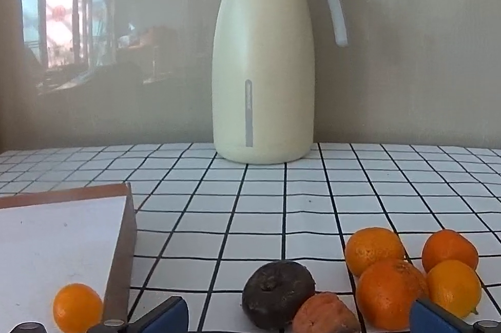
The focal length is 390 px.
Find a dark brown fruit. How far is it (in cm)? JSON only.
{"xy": [278, 287], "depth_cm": 20.4}
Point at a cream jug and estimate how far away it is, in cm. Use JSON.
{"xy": [264, 42], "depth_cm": 41.1}
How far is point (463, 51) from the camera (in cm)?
53.4
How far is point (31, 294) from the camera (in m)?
0.21
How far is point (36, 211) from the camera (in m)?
0.27
